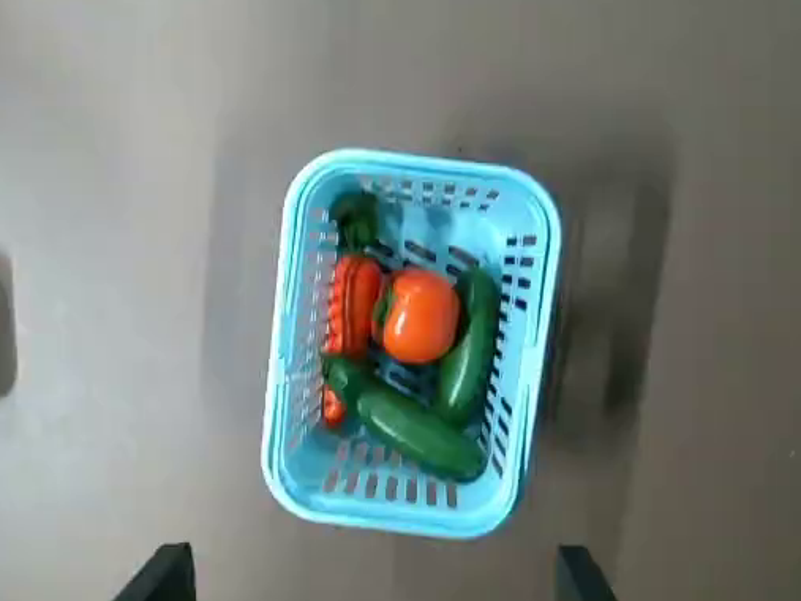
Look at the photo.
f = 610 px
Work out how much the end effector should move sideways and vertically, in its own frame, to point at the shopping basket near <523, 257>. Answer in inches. 4 right, then 3 up
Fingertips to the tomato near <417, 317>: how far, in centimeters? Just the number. 37
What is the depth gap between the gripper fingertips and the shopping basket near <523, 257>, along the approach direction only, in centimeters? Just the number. 35
